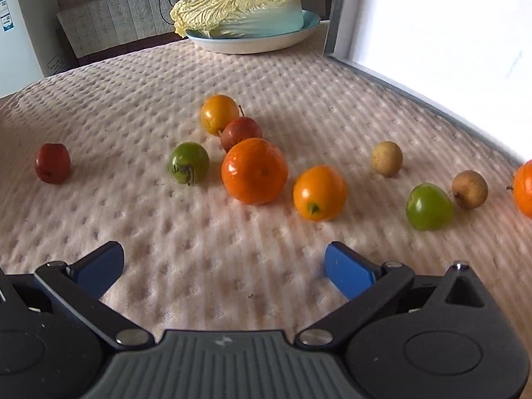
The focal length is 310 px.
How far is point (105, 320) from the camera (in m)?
0.064
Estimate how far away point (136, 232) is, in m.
0.188
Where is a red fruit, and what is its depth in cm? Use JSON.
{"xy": [53, 162], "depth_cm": 23.0}
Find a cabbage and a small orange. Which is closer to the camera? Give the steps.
Cabbage: at (266, 9), depth ≈ 38.2 cm
Small orange: at (254, 169), depth ≈ 17.7 cm
Compare the depths: 17.7 < 38.2
Closer: small orange
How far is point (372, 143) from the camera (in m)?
0.219
